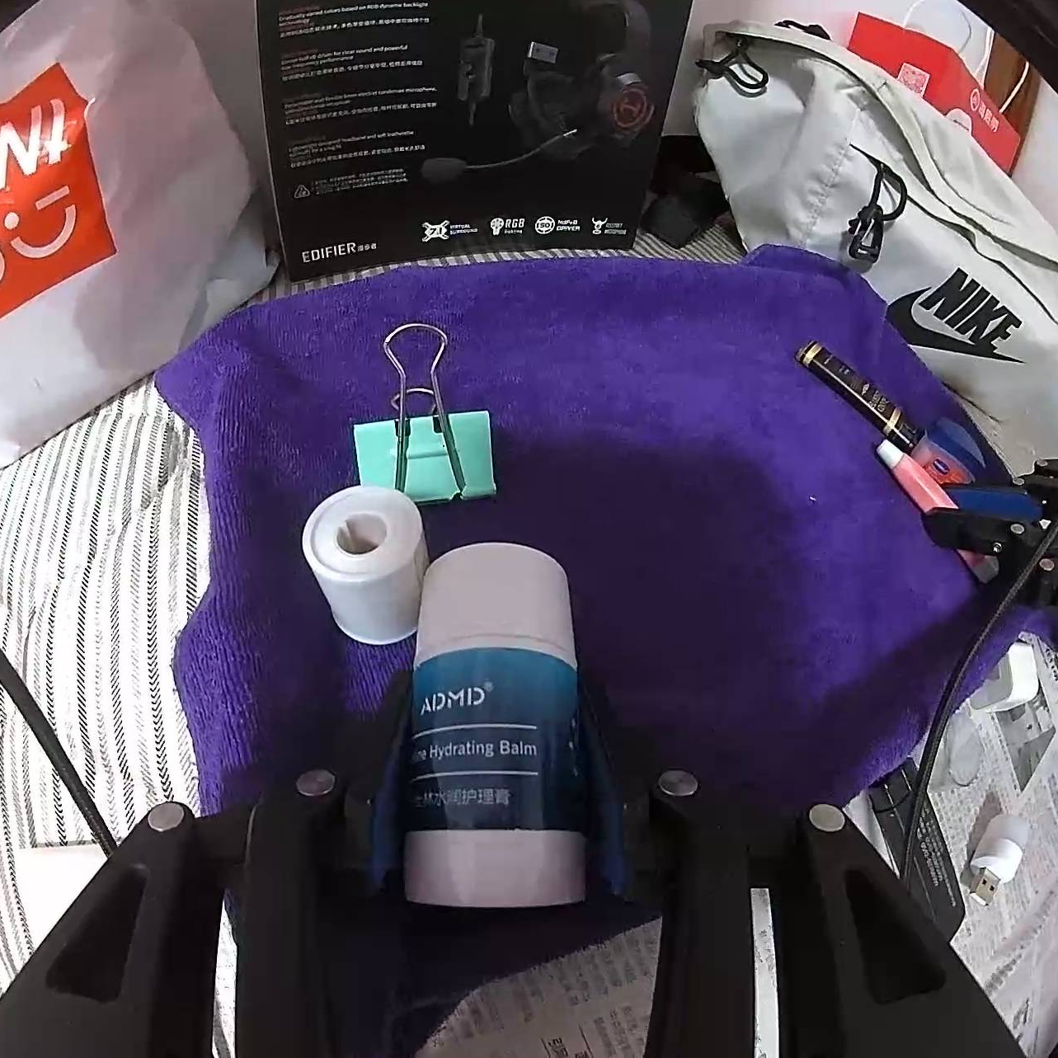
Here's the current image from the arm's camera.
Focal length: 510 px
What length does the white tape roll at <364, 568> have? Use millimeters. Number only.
41
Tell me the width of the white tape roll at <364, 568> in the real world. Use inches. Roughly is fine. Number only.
1
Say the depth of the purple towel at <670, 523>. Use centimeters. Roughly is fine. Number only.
16
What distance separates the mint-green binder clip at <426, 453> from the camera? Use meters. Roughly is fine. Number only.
0.15
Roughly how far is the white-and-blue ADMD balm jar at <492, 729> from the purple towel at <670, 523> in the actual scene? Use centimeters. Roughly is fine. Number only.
10
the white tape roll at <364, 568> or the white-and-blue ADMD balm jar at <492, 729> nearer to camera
white-and-blue ADMD balm jar
